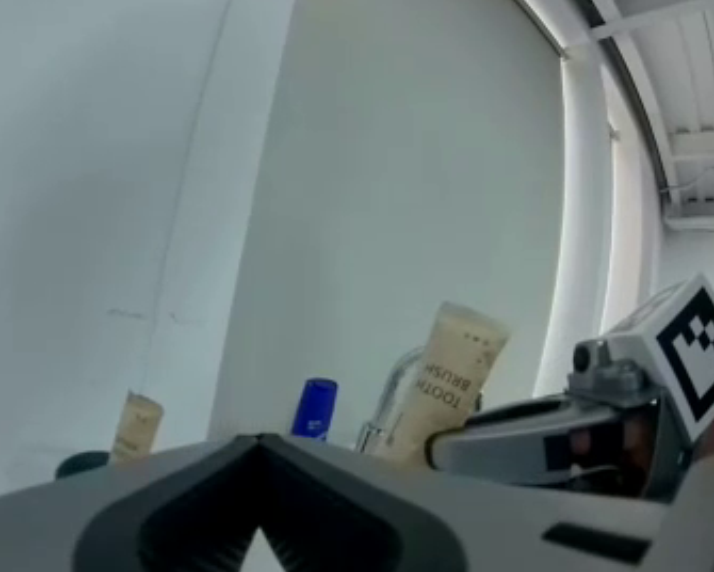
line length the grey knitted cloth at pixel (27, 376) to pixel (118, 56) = No grey knitted cloth visible.
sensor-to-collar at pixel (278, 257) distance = Not found.
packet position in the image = (452, 376)
